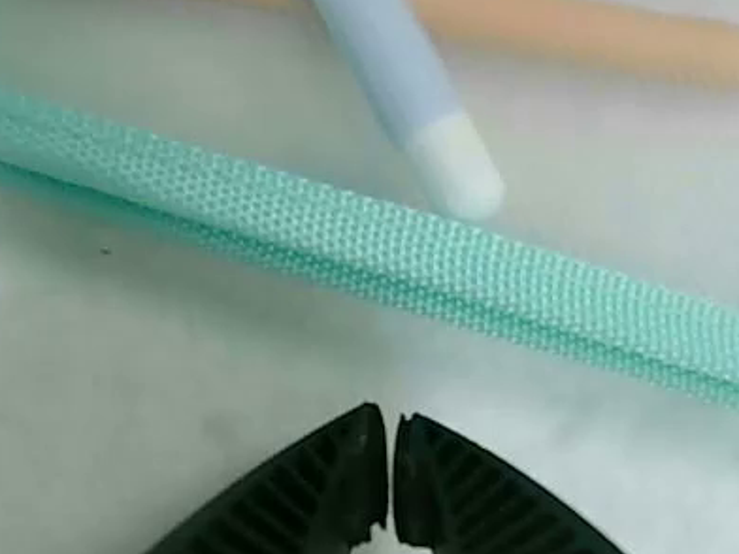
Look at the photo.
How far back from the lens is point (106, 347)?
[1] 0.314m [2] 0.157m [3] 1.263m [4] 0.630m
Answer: 2
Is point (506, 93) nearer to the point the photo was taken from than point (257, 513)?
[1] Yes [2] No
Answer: 2
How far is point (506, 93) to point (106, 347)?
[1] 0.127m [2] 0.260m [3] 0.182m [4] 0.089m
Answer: 4
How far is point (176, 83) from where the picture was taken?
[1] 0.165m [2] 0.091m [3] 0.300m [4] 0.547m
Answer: 1
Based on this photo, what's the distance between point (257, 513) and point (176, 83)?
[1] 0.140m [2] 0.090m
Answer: 2
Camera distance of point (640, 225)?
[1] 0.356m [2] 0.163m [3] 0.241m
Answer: 2
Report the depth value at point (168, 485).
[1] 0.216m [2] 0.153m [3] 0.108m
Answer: 2
